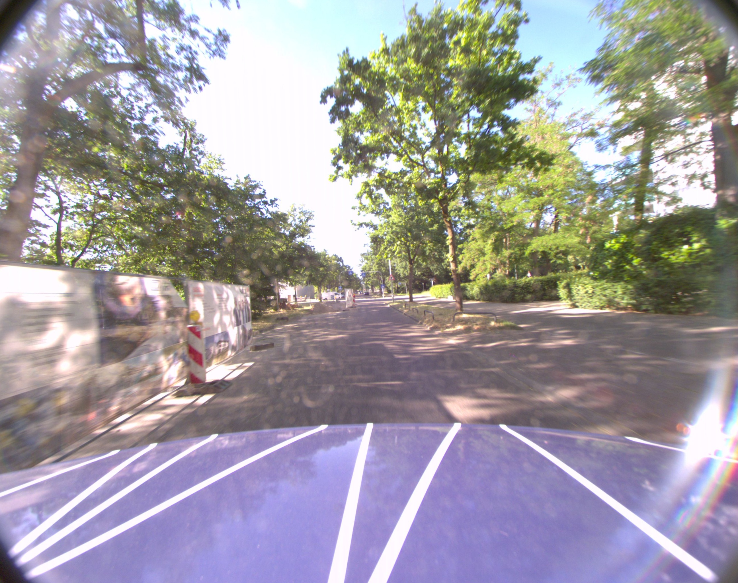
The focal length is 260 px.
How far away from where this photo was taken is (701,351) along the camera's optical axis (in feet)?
15.9

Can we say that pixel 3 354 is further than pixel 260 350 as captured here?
No

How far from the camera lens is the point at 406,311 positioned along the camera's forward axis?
1778cm

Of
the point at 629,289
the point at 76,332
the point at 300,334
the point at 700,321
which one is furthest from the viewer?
the point at 300,334

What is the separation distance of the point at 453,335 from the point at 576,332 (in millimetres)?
3441

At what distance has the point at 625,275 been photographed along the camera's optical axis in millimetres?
9105

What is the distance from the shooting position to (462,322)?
1020 centimetres

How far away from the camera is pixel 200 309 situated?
5.01m

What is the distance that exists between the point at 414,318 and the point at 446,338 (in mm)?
5622

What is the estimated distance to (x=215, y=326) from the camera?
5.47 m

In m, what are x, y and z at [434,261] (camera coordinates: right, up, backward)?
(13.91, 7.05, -56.01)

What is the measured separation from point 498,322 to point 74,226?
24.8 meters

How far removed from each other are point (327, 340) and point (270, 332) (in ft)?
16.1

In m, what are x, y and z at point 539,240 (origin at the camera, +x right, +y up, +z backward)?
(12.32, 3.93, -18.88)

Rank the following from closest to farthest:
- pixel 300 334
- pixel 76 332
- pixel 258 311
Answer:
pixel 76 332
pixel 300 334
pixel 258 311

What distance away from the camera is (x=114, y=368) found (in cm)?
304

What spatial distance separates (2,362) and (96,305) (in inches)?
36.8

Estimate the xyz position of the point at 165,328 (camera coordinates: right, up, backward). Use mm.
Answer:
(-3176, -525, -4011)

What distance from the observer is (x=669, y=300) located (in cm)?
733

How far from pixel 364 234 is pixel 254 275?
32.8 feet

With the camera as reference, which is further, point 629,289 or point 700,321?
point 629,289

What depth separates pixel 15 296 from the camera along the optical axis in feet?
7.16

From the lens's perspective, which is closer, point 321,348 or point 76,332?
point 76,332
